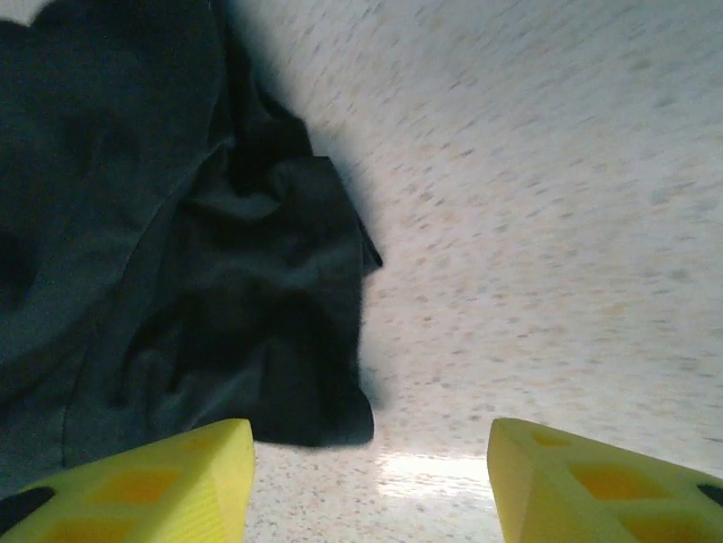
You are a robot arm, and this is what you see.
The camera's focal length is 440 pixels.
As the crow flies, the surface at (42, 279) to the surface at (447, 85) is 0.209 metres.
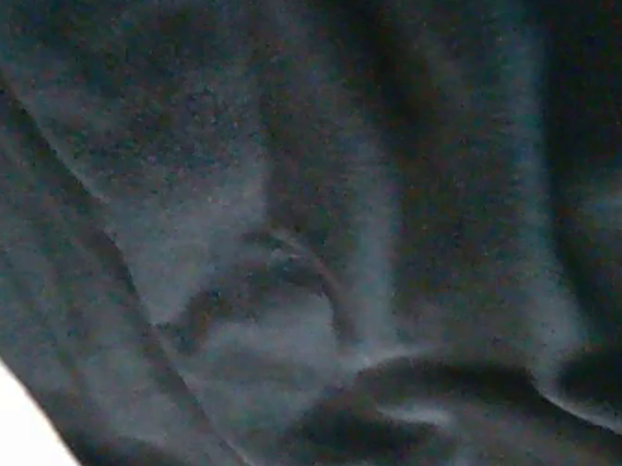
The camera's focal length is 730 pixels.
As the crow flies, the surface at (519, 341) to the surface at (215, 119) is 0.075 metres.
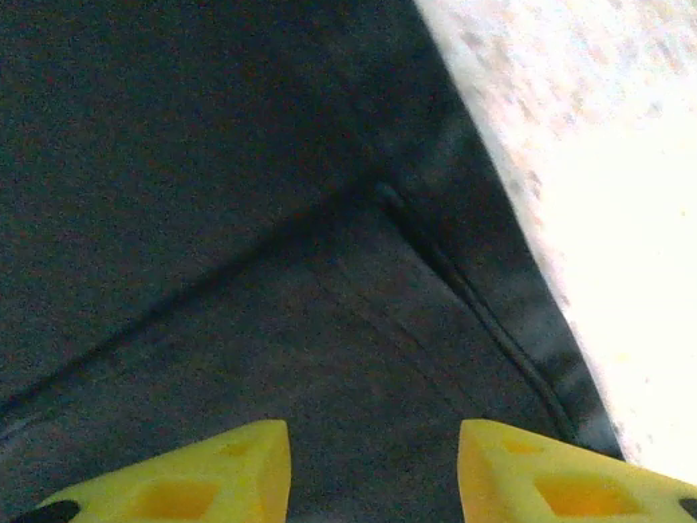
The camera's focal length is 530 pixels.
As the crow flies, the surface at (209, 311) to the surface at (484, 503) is 0.098 metres.
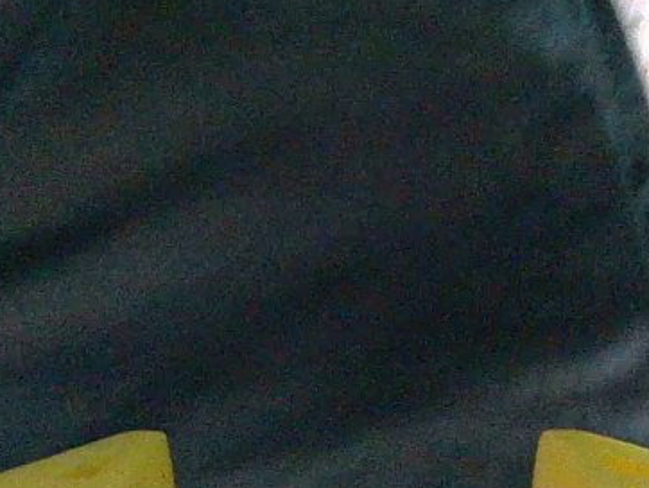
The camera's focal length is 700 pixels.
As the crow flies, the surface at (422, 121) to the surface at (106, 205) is 0.073 metres.
